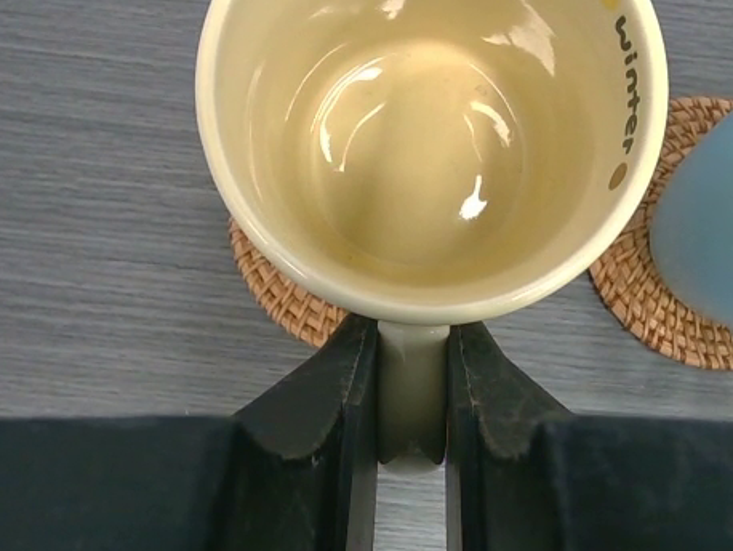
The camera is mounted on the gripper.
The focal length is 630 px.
[request] what is distance of the spot at pixel 125,396 to the camera
Give it in cm.
[reply] Approximately 22.2cm
[request] Please tell me the depth of the spot at pixel 524,426 as seen from the camera. Give it in cm.
[reply] Approximately 7.6cm
[request] So how far away from us is the spot at pixel 352,160 in this picture? Give it in cm.
[reply] Approximately 13.9cm
